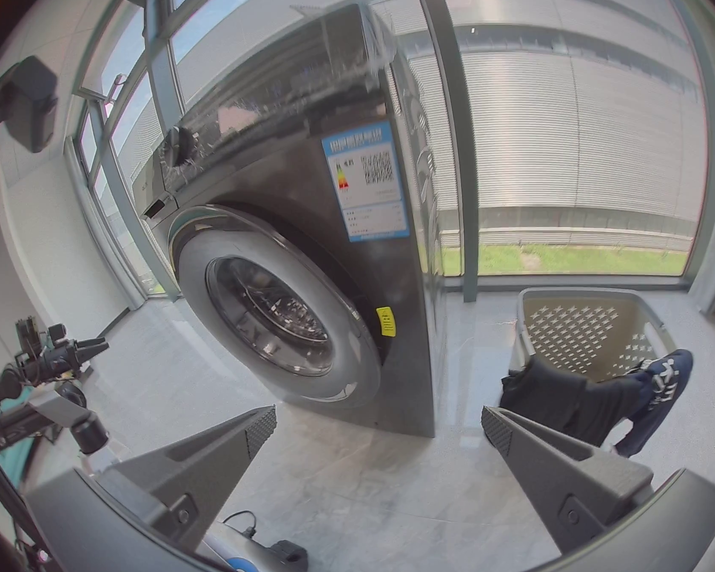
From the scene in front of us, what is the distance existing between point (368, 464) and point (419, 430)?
184 mm

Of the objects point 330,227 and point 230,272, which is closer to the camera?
point 330,227

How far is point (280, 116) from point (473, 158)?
70.3cm

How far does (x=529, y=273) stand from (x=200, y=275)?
1293mm

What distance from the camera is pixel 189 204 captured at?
0.989ft

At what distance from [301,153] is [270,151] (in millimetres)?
39

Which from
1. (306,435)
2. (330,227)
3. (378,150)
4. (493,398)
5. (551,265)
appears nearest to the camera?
(378,150)

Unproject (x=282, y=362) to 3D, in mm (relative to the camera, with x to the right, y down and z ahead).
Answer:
(-186, 185, 511)

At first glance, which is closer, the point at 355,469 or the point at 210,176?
the point at 210,176

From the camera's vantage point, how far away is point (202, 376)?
3.319 ft

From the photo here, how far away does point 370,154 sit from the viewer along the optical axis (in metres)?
0.183

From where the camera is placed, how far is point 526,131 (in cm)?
61.4

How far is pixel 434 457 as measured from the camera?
18.86 inches

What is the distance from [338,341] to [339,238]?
0.148 meters

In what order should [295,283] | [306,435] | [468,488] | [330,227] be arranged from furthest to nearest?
[306,435] → [468,488] → [295,283] → [330,227]

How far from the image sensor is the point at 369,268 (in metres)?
0.257

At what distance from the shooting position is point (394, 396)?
42.0 cm

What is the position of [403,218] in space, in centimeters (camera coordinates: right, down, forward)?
(4.4, -6.6, 20.9)

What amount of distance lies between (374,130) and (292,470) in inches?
32.35

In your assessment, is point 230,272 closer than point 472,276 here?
Yes

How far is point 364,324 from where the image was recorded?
0.257 metres

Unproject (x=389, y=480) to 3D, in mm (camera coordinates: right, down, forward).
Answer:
(78, 519, 463)

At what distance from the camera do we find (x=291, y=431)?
662 mm
